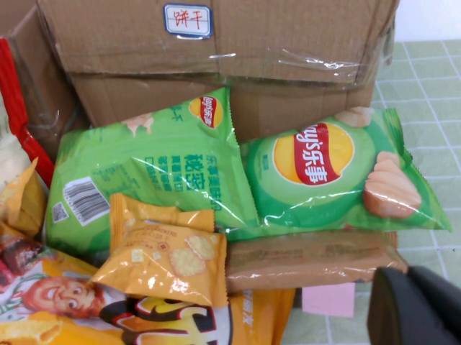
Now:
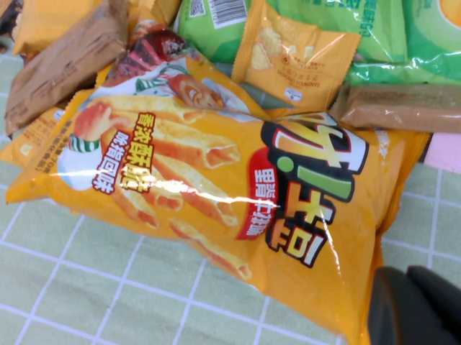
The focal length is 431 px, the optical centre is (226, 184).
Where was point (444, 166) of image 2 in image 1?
[322, 311]
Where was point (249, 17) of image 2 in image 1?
[112, 212]
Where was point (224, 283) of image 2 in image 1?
out of view
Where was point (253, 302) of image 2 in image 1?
out of view
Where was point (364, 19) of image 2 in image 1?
[212, 196]
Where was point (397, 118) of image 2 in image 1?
[264, 280]
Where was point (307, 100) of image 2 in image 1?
hidden
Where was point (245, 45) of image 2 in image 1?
[115, 235]
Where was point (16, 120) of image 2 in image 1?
out of view
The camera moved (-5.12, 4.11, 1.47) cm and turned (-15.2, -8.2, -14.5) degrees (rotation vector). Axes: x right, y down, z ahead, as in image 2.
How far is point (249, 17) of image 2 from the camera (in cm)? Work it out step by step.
Match in image 1: (112, 212)
Lens distortion: small
Corrected for the turn = (112, 212) rotated by (15.2, 8.2, 14.5) degrees = (185, 76)
Disparity in x = 185 - 249 = -64 px
Pixels from centre = 185 - 226 = -41 px
Depth = (focal length * move right - pixels from centre * move ahead) / disparity = (431 * (-5.12) - (-41) * 1.47) / (-64) = (-2206.72 - (-60.27)) / (-64) = -2146.45 / (-64) = 33.5 cm
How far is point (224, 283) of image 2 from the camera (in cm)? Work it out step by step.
Match in image 1: out of view, so can't triangulate
Estimated depth: about 29.8 cm
